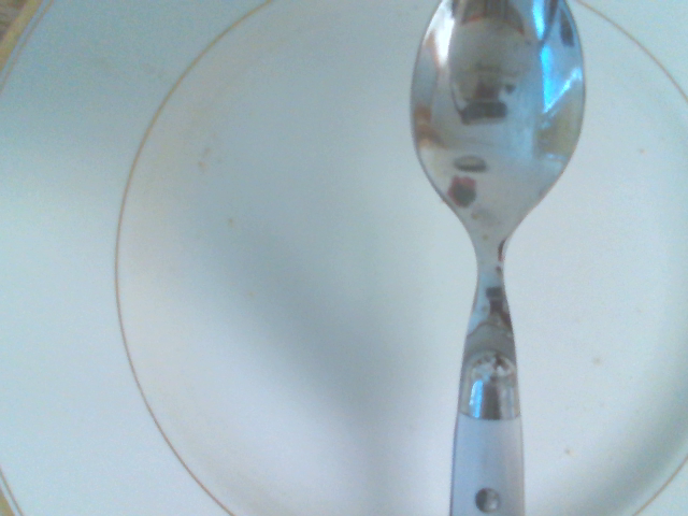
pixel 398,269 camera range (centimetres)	19
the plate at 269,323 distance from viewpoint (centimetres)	19
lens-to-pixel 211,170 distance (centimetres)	19
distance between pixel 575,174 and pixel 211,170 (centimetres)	11
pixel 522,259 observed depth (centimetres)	19
